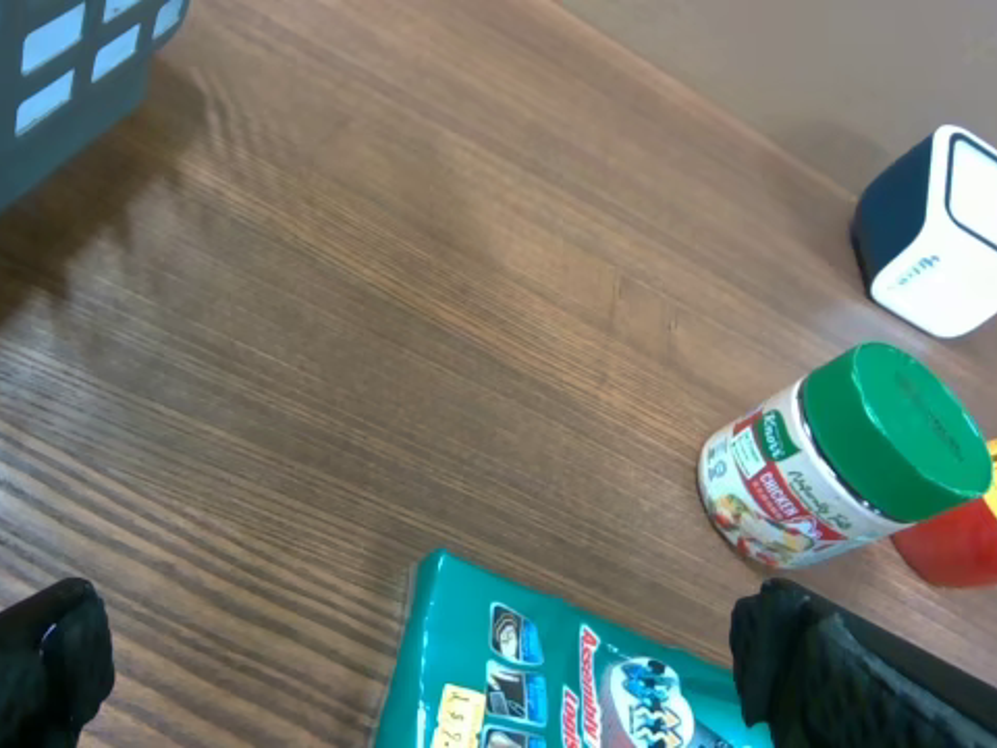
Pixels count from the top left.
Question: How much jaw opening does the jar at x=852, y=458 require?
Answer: My estimate is 62 mm.

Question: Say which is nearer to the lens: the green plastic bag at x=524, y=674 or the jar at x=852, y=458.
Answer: The green plastic bag is in front.

